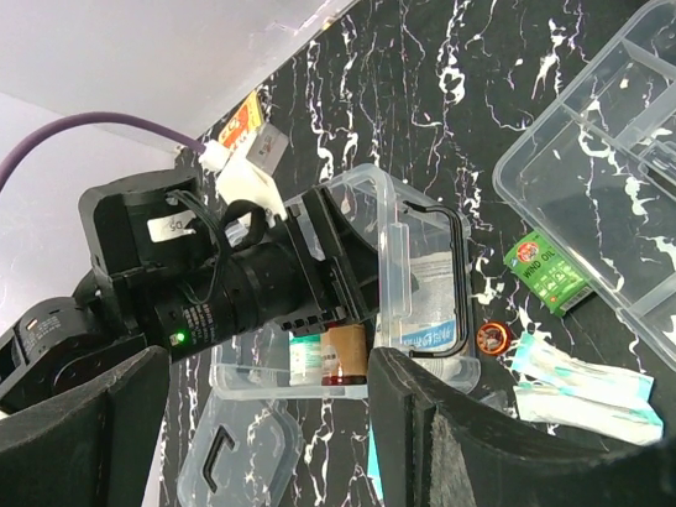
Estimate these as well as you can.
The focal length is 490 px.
From one end to the other, the green label near [535, 260] is roughly 0.06 m.
From the lens, the brown bottle is about 0.45 m away.
Looking through the camera, the green label near [535, 260] is about 0.34 m away.
As the crow flies, the brown bottle near [344, 345] to the green label near [535, 260] is 0.18 m.
